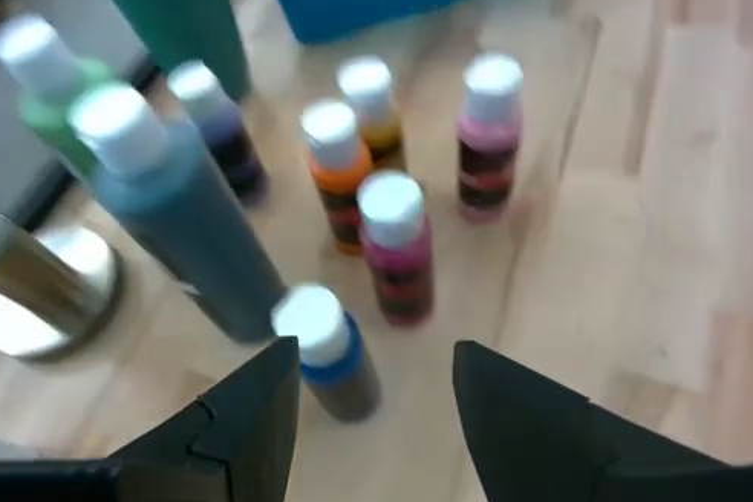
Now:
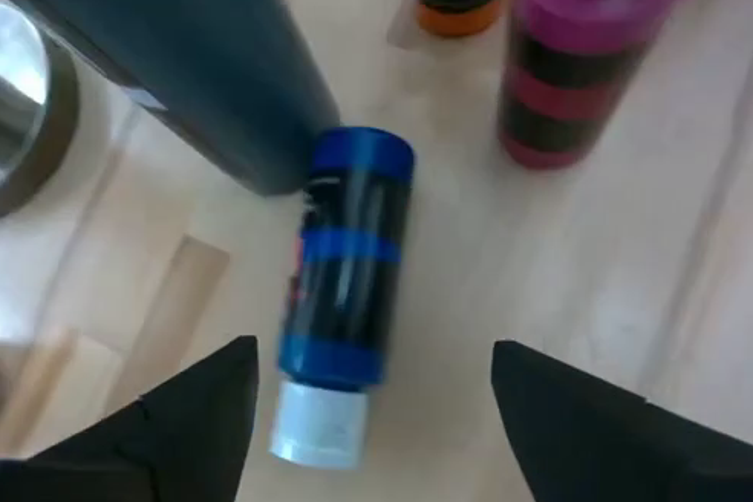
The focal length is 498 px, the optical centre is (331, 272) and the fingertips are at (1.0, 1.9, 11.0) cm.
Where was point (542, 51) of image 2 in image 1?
[381, 270]
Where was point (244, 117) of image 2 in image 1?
[237, 297]
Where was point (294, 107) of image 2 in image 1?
[262, 292]
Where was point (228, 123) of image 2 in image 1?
[229, 300]
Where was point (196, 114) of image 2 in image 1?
[215, 297]
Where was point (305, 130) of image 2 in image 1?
[266, 305]
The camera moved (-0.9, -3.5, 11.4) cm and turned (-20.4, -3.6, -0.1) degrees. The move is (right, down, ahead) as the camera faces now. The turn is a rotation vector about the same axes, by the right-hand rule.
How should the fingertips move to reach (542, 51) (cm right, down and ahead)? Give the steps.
Match in image 1: (381, 270)
Lens distortion: small
With the camera's turn undone = (381, 270) rotated by (20.4, 3.6, 0.1) degrees = (418, 84)
Disparity in x = 418 - 542 = -124 px
Pixels from centre = 418 - 331 = 87 px
Depth = (focal length × move right - pixels from centre × move ahead) / disparity = (498 × (-0.9) - 87 × 11.4) / (-124) = (-448.2 - 991.8) / (-124) = -1440 / (-124) = 11.6 cm
Right of the camera = (x - centre x) × depth / focal length = (542 - 331) × 11.6 / 498 = 4.9 cm
Down from the camera = (y - centre y) × depth / focal length = (51 - 272) × 11.6 / 498 = -5.1 cm
From the fingertips = (right, down, depth) - fingertips = (4.9, -5.1, 11.6) - (1.0, 1.9, 11.0) = (3.9, -7.0, 0.6) cm
Between the fingers? no
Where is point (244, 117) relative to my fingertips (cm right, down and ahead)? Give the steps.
Match in image 1: (237, 297)
Lens distortion: small
With the camera's turn undone = (237, 297) rotated by (20.4, 3.6, 0.1) degrees = (266, 115)
Disparity in x = 266 - 244 = 22 px
Pixels from centre = 266 - 331 = -65 px
Depth = (focal length × move right - pixels from centre × move ahead) / disparity = (498 × (-0.9) - (-65) × 11.4) / 22 = (-448.2 - (-741)) / 22 = 292.8 / 22 = 13.3 cm
Right of the camera = (x - centre x) × depth / focal length = (244 - 331) × 13.3 / 498 = -2.3 cm
Down from the camera = (y - centre y) × depth / focal length = (117 - 272) × 13.3 / 498 = -4.1 cm
From the fingertips = (right, down, depth) - fingertips = (-2.3, -4.1, 13.3) - (1.0, 1.9, 11.0) = (-3.3, -6.0, 2.3) cm
Between the fingers? no
